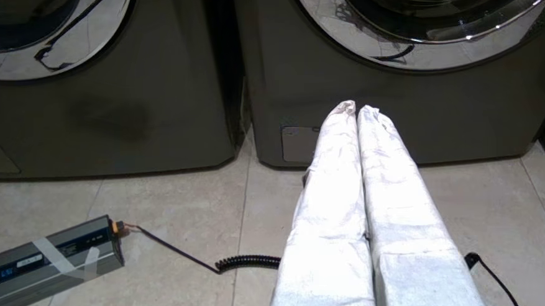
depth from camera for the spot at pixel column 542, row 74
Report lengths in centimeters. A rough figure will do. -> ~73 cm
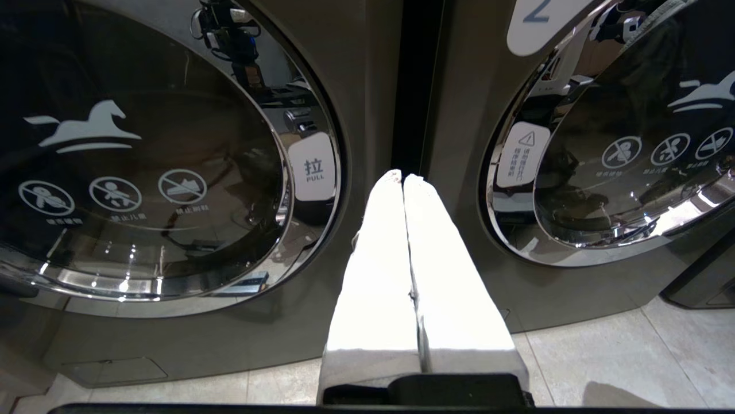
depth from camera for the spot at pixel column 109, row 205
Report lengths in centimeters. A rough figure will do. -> ~45 cm
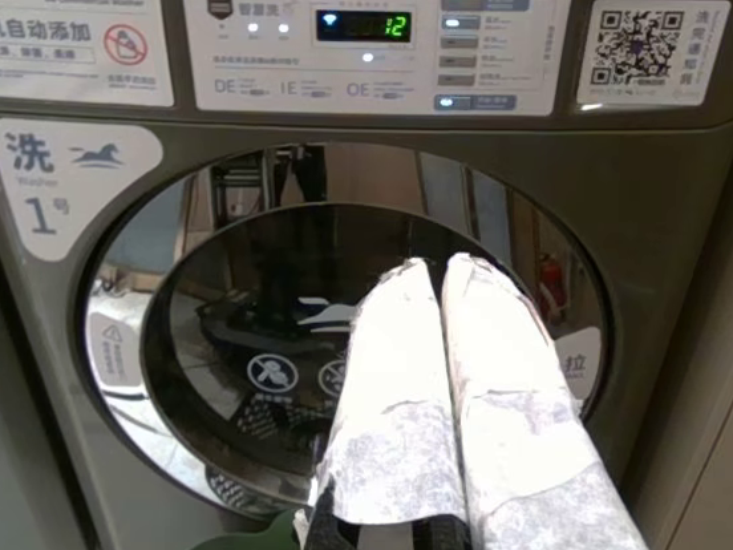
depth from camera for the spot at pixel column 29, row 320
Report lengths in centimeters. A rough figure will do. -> ~88 cm
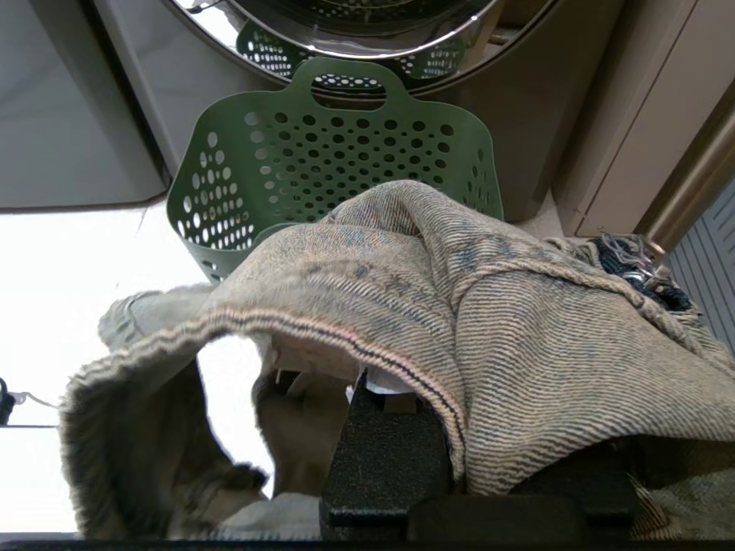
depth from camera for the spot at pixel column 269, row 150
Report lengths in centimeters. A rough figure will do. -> ~74 cm
